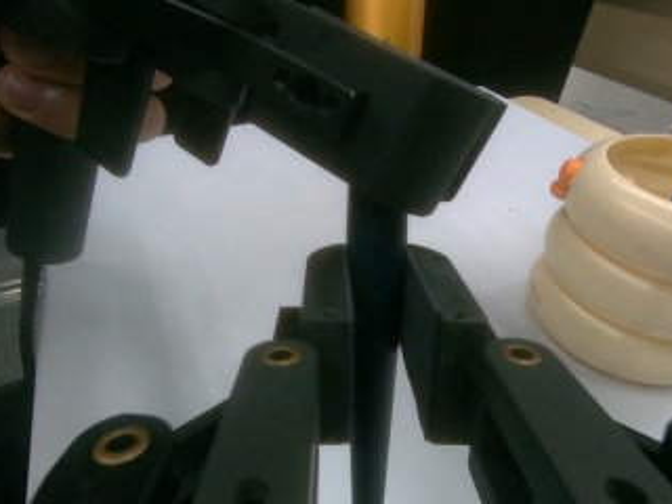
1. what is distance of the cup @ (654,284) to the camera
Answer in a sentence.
That's 19.7 cm.
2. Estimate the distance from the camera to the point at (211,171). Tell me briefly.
Close to 39.1 cm.
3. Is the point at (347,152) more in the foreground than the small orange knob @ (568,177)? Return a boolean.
True
